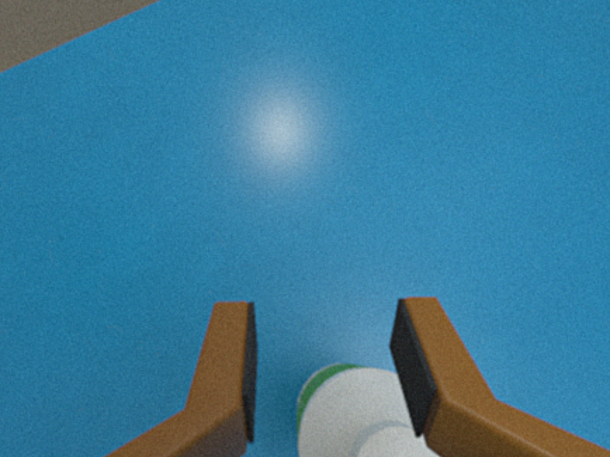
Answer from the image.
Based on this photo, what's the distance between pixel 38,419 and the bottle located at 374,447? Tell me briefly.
The actual distance between pixel 38,419 and the bottle located at 374,447 is close to 229 mm.
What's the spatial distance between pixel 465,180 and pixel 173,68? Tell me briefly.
From pixel 465,180 to pixel 173,68 it is 256 mm.
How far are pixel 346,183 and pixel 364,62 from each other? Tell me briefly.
Straight-line distance, pixel 346,183 to pixel 364,62: 114 mm.
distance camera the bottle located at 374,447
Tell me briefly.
From the viewpoint of this photo, the bottle located at 374,447 is 127 mm away.
